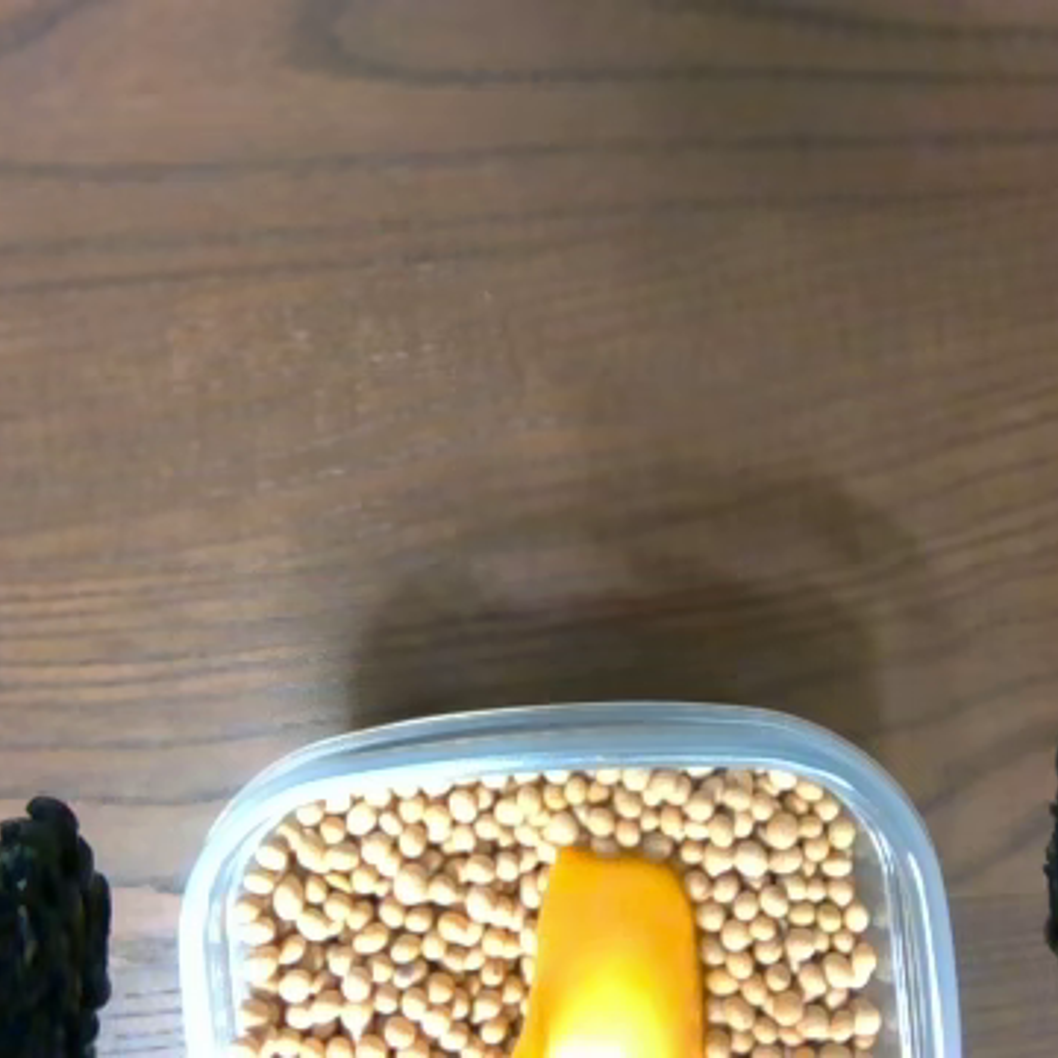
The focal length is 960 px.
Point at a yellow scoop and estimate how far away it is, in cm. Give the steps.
Position in the image: (618, 965)
Edge pixels: (536, 953), (695, 953)
Size in pixels = 695 - 536 = 159 px
True size ~ 3.3 cm
Depth = focal length * true size / size in pixels = 960 * 3.3 / 159 = 19.9 cm
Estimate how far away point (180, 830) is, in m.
0.276
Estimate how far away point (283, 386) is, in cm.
27.0
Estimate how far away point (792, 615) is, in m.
0.264
